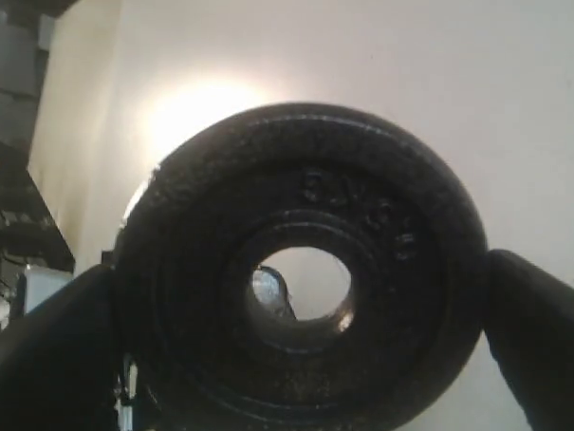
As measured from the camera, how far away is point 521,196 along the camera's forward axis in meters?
0.24

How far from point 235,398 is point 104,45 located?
49.89 inches

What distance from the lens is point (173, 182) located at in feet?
0.30

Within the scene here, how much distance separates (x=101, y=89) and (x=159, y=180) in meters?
1.15

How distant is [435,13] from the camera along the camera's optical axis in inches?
12.40

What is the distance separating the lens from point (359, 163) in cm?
9.0

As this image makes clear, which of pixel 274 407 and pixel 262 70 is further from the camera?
pixel 262 70

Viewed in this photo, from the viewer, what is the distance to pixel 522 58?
256mm

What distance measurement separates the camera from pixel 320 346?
0.284 feet

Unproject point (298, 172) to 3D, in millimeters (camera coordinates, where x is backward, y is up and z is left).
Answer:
(-91, 8, -2)

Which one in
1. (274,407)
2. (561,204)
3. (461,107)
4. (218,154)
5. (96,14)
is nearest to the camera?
(274,407)

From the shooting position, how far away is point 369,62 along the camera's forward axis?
0.36m

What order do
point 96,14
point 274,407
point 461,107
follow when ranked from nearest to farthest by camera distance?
point 274,407 → point 461,107 → point 96,14

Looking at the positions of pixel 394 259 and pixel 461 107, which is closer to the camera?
pixel 394 259

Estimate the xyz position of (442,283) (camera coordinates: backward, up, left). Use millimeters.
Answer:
(-96, -14, -32)

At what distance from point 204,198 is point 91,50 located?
4.474ft

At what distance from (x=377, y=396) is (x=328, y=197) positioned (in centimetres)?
3.7

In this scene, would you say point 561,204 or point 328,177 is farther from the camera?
point 561,204

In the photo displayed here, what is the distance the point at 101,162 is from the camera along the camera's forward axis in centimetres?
100.9

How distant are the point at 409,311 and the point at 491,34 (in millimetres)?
239

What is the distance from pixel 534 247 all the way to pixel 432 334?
0.16m

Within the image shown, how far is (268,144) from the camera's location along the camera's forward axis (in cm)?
8.9

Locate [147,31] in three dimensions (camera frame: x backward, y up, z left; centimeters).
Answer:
(-93.1, 37.0, 28.0)
